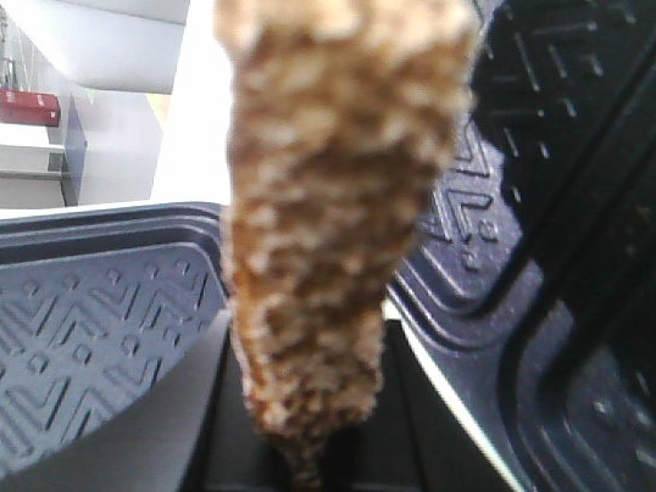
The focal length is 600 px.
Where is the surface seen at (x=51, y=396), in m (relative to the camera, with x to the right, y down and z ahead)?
(-0.081, 0.044, 0.177)

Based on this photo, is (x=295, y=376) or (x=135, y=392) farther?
(x=135, y=392)

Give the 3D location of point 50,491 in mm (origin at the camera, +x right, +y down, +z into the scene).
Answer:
(-30, 26, 65)

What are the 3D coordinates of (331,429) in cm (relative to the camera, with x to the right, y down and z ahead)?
(0.0, 2.5, 8.2)

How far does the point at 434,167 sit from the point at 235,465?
0.156ft

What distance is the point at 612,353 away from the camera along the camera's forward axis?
143mm

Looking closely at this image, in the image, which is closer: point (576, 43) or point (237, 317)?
point (237, 317)

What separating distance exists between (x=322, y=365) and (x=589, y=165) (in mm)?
102

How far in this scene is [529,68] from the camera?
161mm

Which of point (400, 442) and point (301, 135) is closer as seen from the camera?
point (301, 135)

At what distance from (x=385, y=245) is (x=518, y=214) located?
4.36 inches

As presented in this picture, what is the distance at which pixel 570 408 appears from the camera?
0.15 metres

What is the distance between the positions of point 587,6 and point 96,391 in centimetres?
17.0

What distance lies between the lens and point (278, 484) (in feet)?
0.26

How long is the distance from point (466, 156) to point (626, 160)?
5.0 cm

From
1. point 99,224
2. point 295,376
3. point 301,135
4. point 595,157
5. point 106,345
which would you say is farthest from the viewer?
point 99,224

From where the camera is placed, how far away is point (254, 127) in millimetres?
54

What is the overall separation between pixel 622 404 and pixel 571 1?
0.319 ft

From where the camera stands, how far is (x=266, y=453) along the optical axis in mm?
82

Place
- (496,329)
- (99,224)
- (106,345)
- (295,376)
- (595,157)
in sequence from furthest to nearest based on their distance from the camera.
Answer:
1. (99,224)
2. (106,345)
3. (496,329)
4. (595,157)
5. (295,376)

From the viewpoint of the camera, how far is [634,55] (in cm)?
13.5

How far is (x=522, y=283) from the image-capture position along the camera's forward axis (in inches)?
6.42

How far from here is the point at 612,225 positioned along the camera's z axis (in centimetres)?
14.1
